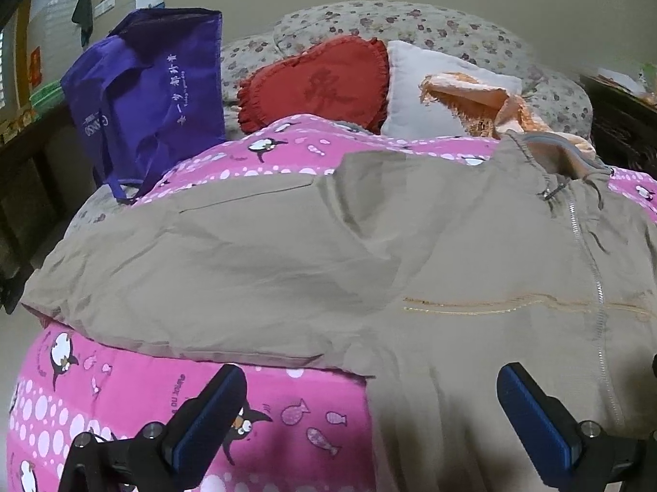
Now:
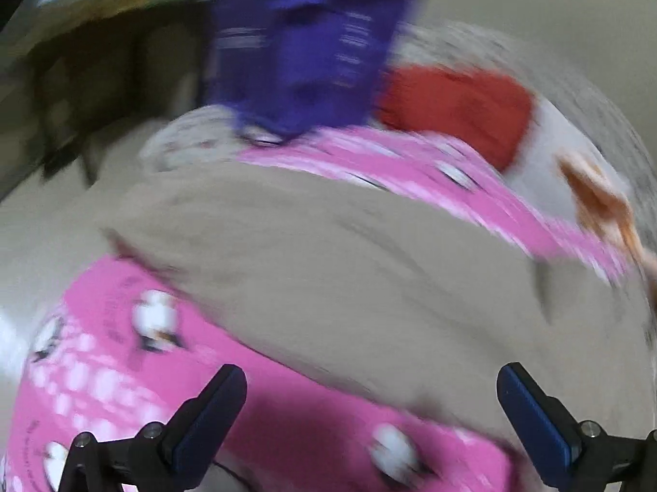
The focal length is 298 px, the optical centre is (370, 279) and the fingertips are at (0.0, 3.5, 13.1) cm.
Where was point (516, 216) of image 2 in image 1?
[331, 150]
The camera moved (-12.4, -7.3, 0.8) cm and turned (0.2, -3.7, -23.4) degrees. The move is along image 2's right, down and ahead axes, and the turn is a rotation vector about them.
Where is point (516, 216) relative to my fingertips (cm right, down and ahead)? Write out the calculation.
Match in image 1: (331, 150)
Lens distortion: too large to triangulate
Depth by eye ≈ 28.6 cm
Right of the camera ≈ 15.5 cm
Down from the camera ≈ -6.7 cm
Offset = (right, down, depth) − fingertips = (15.5, -6.7, 28.6) − (0.0, 3.5, 13.1) = (15.5, -10.2, 15.5) cm
If I closed now, would that point be between the fingertips? no
